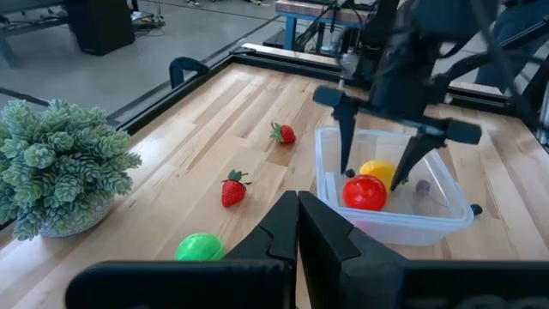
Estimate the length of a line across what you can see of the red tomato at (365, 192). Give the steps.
Physical size ≈ 5.3 cm
Opposite edges: (343, 190), (387, 194)
Apparent size = √((387 - 343)² + (194 - 190)²) = 44 px
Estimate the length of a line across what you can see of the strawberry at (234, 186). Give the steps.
Physical size ≈ 5.4 cm
Opposite edges: (225, 207), (241, 172)
Apparent size = √((241 - 225)² + (207 - 172)²) = 38 px
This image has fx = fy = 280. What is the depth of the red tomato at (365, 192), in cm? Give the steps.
Depth = focal length × physical size / apparent size = 280 × 5.3 / 44 = 33.7 cm
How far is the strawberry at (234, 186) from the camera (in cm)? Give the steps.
Depth = focal length × physical size / apparent size = 280 × 5.4 / 38 = 39.8 cm
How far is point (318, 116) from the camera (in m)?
0.574
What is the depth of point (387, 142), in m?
0.420
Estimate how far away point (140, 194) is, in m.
0.375
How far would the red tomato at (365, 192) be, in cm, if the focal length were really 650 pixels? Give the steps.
Depth = focal length × physical size / apparent size = 650 × 5.3 / 44 = 78.3 cm
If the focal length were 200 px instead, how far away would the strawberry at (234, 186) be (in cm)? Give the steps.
Depth = focal length × physical size / apparent size = 200 × 5.4 / 38 = 28.4 cm
